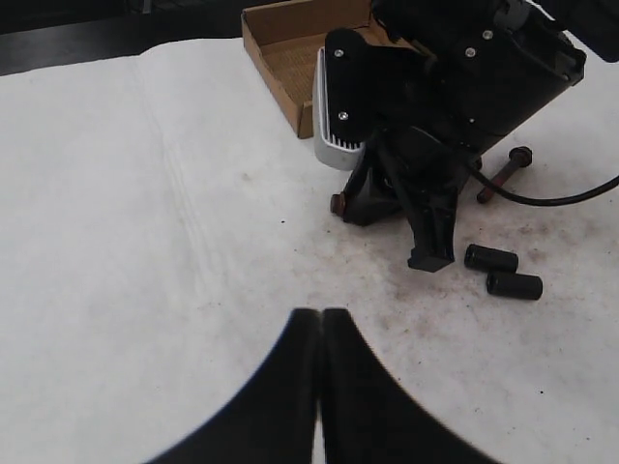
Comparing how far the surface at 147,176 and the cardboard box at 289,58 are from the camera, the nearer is the surface at 147,176.
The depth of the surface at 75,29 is 504mm.
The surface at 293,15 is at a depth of 505mm.
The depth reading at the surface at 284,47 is 512mm.
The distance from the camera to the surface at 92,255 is 336mm.
